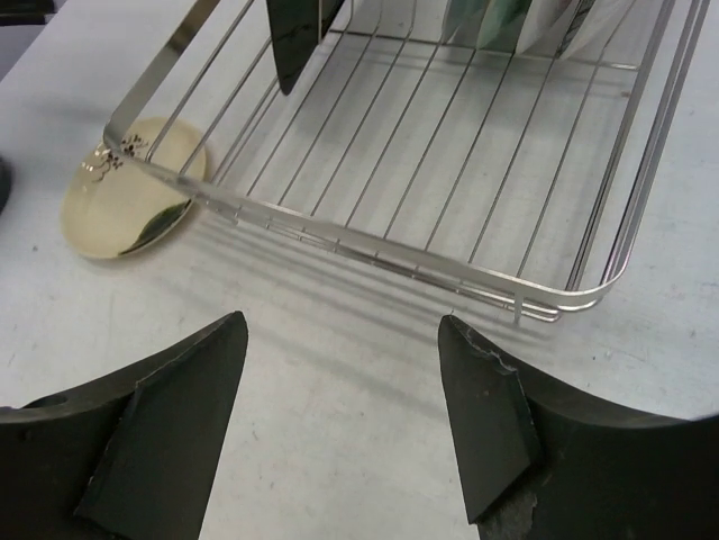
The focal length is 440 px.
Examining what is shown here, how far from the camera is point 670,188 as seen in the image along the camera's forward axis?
0.934 feet

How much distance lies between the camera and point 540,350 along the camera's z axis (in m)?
0.267

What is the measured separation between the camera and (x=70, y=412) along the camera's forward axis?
65 millimetres

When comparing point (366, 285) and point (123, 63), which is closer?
point (366, 285)

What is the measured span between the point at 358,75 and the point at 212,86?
158mm

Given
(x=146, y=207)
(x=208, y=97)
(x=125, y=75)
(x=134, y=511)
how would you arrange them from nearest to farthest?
(x=134, y=511)
(x=146, y=207)
(x=208, y=97)
(x=125, y=75)

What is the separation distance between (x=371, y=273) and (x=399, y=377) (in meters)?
0.077

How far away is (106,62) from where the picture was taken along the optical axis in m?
0.516

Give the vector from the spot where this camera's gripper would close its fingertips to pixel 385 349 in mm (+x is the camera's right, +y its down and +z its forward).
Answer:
(24, 32, 143)

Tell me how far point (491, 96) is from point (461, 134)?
43mm

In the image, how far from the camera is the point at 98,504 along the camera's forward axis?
0.067 metres

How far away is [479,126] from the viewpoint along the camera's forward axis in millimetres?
341

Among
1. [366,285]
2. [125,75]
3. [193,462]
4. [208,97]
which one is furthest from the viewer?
[125,75]

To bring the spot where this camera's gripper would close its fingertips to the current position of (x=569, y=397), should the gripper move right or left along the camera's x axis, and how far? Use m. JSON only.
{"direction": "right", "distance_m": 0.045}

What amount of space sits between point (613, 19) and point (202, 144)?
0.352 meters

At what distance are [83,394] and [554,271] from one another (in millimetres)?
271

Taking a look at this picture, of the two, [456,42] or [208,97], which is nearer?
[456,42]

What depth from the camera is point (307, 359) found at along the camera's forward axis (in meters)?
0.304

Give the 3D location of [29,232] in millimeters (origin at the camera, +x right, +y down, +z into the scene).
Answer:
(-329, -44, 433)

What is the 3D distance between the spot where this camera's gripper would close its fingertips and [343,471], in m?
0.157

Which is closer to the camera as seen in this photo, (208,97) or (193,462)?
(193,462)

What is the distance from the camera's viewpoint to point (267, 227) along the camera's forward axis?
354 millimetres

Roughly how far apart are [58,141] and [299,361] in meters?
0.397

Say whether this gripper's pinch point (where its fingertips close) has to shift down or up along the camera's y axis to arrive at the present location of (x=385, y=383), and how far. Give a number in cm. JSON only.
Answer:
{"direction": "down", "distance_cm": 5.2}

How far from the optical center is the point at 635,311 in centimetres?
26.1

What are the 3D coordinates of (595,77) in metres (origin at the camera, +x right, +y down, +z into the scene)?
(0.180, -0.152, 0.332)

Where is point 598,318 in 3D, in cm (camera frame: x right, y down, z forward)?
(14.5, 2.6, 26.5)
